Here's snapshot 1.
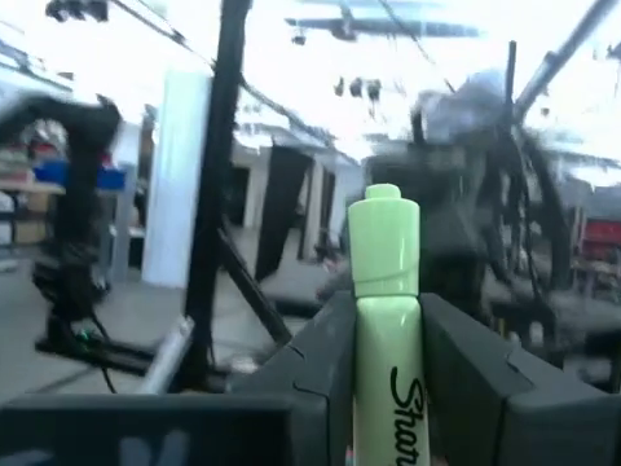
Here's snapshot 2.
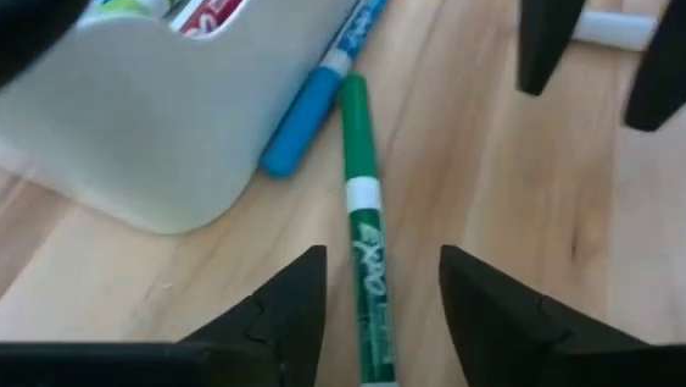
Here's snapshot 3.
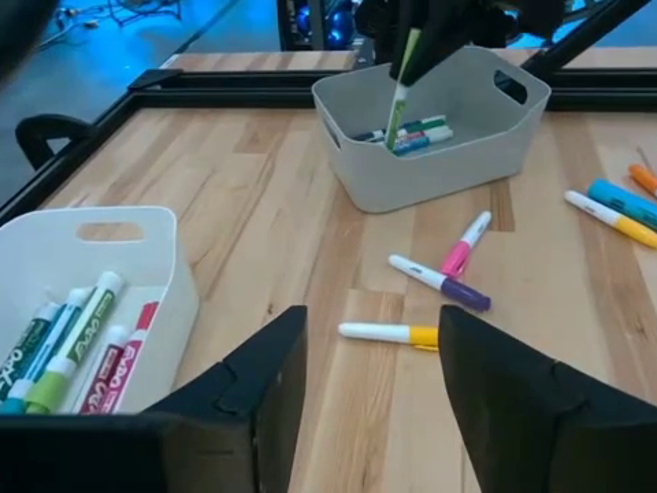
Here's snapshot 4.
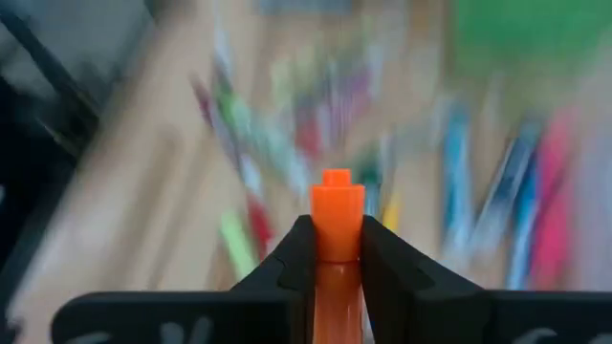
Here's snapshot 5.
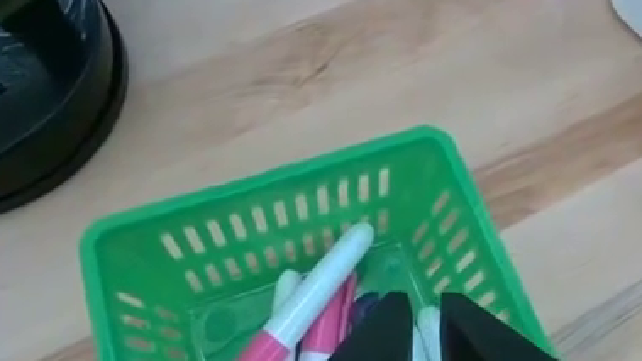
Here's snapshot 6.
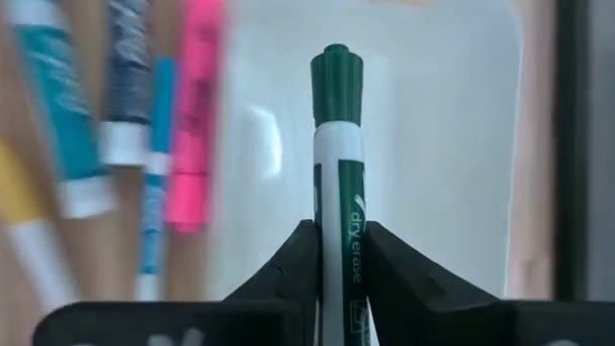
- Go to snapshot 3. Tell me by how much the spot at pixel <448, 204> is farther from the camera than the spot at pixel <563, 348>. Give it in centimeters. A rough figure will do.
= 12
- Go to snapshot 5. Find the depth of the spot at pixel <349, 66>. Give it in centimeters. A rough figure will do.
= 25
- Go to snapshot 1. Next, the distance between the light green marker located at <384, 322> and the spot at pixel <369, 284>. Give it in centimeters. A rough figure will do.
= 1
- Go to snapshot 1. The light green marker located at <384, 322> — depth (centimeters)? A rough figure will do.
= 9
